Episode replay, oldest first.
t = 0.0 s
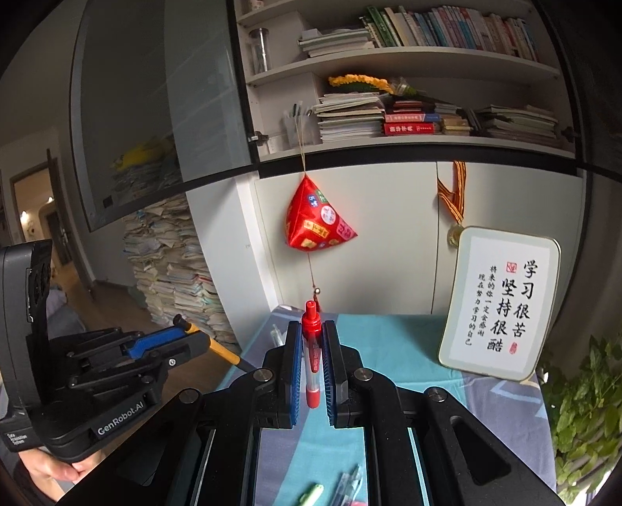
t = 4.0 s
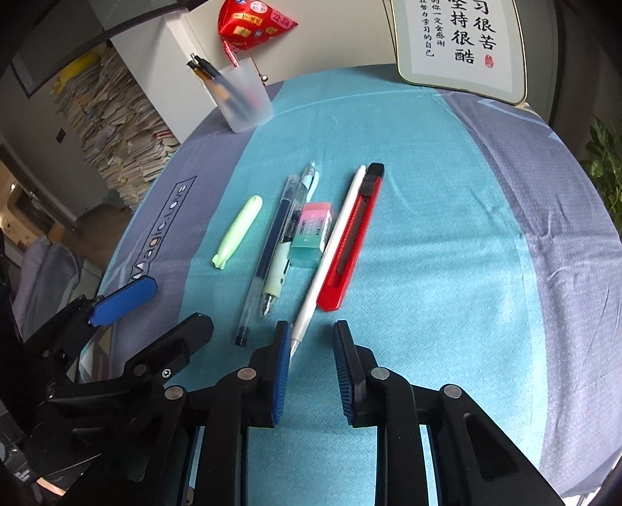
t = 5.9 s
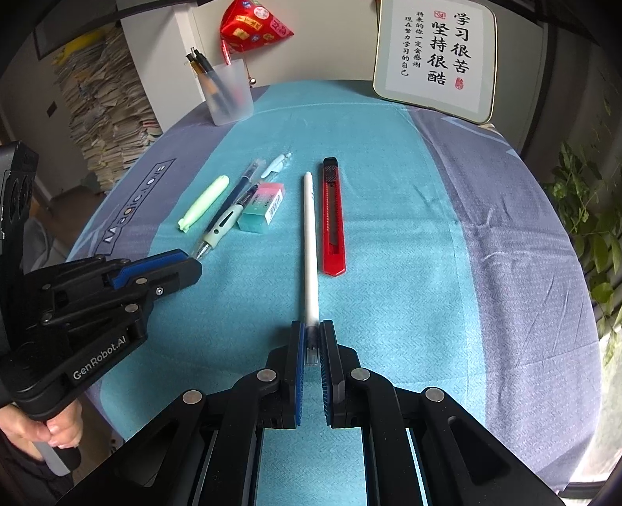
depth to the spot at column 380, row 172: 0.201 meters
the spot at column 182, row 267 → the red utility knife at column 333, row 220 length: 0.105 meters
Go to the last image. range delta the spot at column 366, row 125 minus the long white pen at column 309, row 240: 0.101 meters
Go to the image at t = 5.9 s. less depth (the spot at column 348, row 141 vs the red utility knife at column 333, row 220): the red utility knife at column 333, row 220
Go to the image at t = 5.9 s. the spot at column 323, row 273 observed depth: 0.146 meters
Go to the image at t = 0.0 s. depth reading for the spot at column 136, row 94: 0.323 meters
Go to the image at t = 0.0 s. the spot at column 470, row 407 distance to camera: 0.252 meters
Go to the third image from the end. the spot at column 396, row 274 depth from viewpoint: 0.675 meters
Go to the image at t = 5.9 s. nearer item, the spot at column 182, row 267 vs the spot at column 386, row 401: the spot at column 386, row 401
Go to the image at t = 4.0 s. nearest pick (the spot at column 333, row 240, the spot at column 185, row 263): the spot at column 333, row 240
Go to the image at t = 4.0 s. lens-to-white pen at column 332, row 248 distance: 0.147 meters
